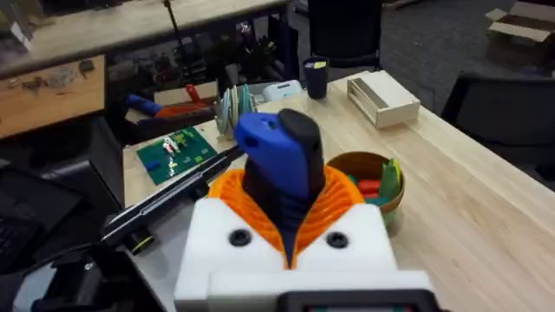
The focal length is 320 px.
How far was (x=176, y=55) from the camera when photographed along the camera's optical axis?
8.458ft

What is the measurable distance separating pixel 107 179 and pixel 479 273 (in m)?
1.39

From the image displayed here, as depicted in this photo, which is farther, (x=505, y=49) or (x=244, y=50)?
(x=505, y=49)

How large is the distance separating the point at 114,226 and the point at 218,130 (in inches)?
23.83

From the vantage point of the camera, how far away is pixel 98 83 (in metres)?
1.47

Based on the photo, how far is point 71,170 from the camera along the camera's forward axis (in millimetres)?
1216

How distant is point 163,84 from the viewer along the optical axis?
2.48m

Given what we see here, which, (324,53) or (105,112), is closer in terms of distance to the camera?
(105,112)

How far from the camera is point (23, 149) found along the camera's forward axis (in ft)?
4.08

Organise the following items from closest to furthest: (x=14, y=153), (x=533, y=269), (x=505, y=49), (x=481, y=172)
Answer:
(x=533, y=269), (x=481, y=172), (x=14, y=153), (x=505, y=49)

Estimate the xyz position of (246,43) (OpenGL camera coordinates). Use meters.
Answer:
(-0.281, 0.877, -2.576)

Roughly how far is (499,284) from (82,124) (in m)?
1.52

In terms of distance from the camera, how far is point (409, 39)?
3300mm

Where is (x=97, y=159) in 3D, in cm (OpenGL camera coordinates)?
(-77.2, -3.5, -133.0)

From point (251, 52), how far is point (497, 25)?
211.7cm

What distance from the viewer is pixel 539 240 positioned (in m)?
0.52

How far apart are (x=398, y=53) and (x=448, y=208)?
9.345 feet

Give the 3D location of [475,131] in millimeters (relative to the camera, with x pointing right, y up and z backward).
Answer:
(679, 71, -1107)

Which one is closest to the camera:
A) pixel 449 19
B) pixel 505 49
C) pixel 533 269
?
pixel 533 269

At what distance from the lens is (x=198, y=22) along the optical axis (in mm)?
2085

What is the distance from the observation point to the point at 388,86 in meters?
0.85

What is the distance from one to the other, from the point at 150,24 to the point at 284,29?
3.071 feet

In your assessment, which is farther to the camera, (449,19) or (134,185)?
(449,19)
